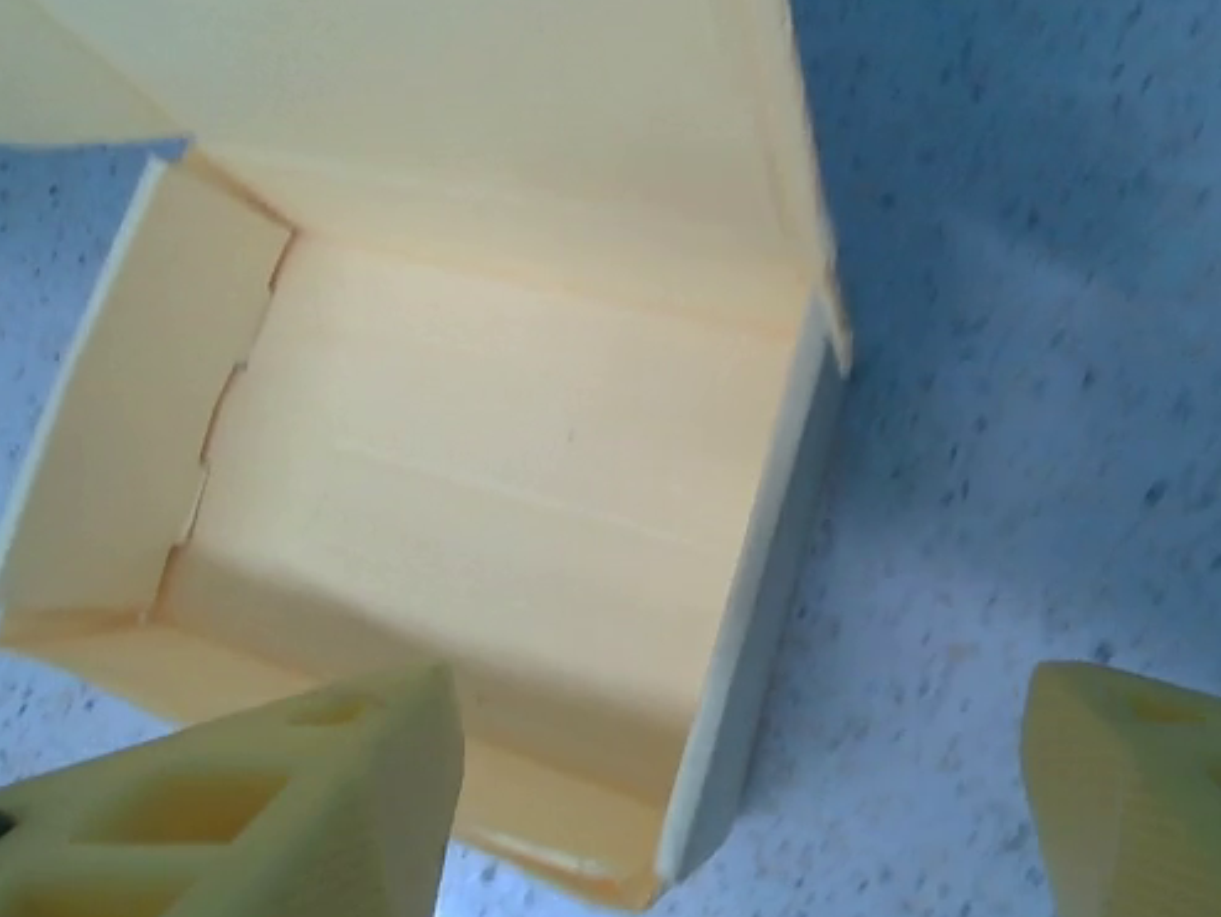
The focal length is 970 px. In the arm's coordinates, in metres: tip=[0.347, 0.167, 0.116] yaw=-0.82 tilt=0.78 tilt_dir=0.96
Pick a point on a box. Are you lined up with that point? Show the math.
Box: pixel (456, 367)
Spot straight below the gripper: (846, 678)
Error right in the image ≈ -0.088 m
Error up in the image ≈ 0.070 m
Image right, in the arm's axes = (cos(yaw), sin(yaw)) = (cos(-0.82), sin(-0.82)) = (0.682, -0.731)
Image up, in the arm's axes = (-sin(yaw), cos(yaw)) = (0.731, 0.682)
Move = error right * image right + error up * image up = -0.088 * (0.682, -0.731) + 0.070 * (0.731, 0.682) = (-0.009, 0.112) m
Goal = tip + move = (0.347, 0.167) + (-0.009, 0.112) = (0.338, 0.279) m
Length of the move = sqrt((-0.009)^2 + 0.112^2) = 0.112 m
Lined up (within 0.02 m)? 0.112 >= 0.02, so no
